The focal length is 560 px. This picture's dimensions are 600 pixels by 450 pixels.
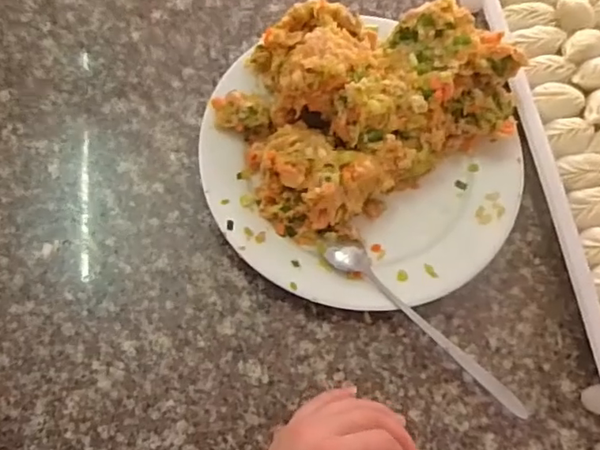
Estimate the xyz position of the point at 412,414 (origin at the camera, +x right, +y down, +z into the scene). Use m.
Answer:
(0.080, 0.141, 0.416)

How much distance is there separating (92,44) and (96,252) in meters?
0.194

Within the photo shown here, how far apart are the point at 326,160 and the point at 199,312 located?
0.488 feet

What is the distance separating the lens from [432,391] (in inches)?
16.65

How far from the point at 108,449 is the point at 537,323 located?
33.7 cm

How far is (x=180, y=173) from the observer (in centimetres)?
45.9

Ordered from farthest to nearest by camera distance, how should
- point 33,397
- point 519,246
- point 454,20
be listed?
point 519,246 → point 454,20 → point 33,397

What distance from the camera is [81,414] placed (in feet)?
1.258

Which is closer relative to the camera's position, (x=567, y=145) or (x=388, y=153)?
(x=388, y=153)

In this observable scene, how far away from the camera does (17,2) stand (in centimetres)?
49.8

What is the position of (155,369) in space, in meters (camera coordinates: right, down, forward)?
(-0.110, 0.109, 0.401)

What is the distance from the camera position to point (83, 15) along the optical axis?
0.499 meters

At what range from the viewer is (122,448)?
378 mm

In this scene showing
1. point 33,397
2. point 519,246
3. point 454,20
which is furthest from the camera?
point 519,246

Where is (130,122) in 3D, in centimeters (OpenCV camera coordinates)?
(-14.5, -8.6, 46.6)

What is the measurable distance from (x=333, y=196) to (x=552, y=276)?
195 mm

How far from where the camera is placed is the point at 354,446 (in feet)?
1.062

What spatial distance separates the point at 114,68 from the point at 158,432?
310mm

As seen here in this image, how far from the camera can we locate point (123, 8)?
50.7 cm

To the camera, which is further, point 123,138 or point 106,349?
point 123,138

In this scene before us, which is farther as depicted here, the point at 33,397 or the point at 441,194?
the point at 441,194

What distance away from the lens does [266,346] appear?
418mm

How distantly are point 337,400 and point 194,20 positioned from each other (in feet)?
1.154
